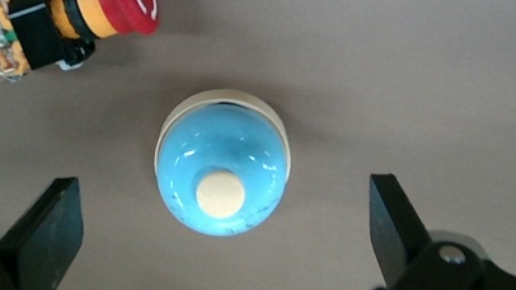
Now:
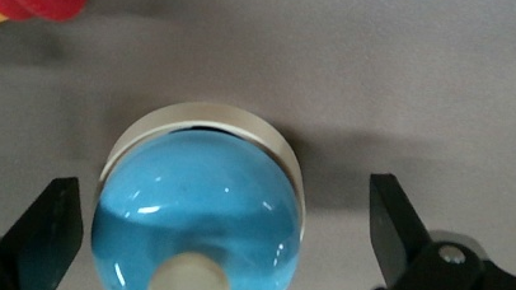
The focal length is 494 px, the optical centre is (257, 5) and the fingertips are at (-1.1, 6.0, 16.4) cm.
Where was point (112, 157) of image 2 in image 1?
[169, 121]
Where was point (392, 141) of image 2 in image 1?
[344, 115]
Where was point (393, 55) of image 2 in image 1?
[344, 59]
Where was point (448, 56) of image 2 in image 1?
[379, 60]
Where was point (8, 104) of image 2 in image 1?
[100, 90]
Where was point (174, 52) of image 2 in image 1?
[208, 56]
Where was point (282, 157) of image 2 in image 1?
[275, 122]
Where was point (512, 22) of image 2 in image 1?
[419, 38]
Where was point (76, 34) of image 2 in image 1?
[146, 45]
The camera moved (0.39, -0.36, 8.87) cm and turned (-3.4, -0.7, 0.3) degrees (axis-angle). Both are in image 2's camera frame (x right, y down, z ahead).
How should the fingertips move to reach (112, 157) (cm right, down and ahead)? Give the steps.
In image 1: (169, 121)
Lens distortion: small
Corrected for the turn = (169, 121) rotated by (3.4, 0.7, -0.3) degrees = (177, 91)
Shift in y = 91 - 157 = -66 px
Pixels from centre = 91 - 5 = 86 px
Depth = (focal length * move down - pixels from centre * move ahead) / shift = (494 * (-0.36) - 86 * 8.87) / (-66) = (-177.84 - 762.82) / (-66) = -940.66 / (-66) = 14.3 cm
Right of the camera = (x - centre x) * depth / focal length = (112 - 257) * 14.3 / 494 = -4.2 cm
Down from the camera = (y - centre y) * depth / focal length = (157 - 5) * 14.3 / 494 = 4.4 cm
From the fingertips = (right, down, depth) - fingertips = (-4.2, 4.4, 14.3) - (-1.1, 6.0, 16.4) = (-3.1, -1.6, -2.1) cm
Would the fingertips close on that exact spot? no
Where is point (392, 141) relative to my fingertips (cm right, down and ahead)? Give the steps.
In image 1: (344, 115)
Lens distortion: small
Corrected for the turn = (344, 115) rotated by (3.4, 0.7, -0.3) degrees = (350, 84)
Shift in y = 84 - 141 = -57 px
Pixels from centre = 84 - 5 = 79 px
Depth = (focal length * move down - pixels from centre * move ahead) / shift = (494 * (-0.36) - 79 * 8.87) / (-57) = (-177.84 - 700.73) / (-57) = -878.57 / (-57) = 15.4 cm
Right of the camera = (x - centre x) * depth / focal length = (392 - 257) * 15.4 / 494 = 4.2 cm
Down from the camera = (y - centre y) * depth / focal length = (141 - 5) * 15.4 / 494 = 4.2 cm
From the fingertips = (right, down, depth) - fingertips = (4.2, 4.2, 15.4) - (-1.1, 6.0, 16.4) = (5.3, -1.8, -1.0) cm
Would the fingertips close on that exact spot? no
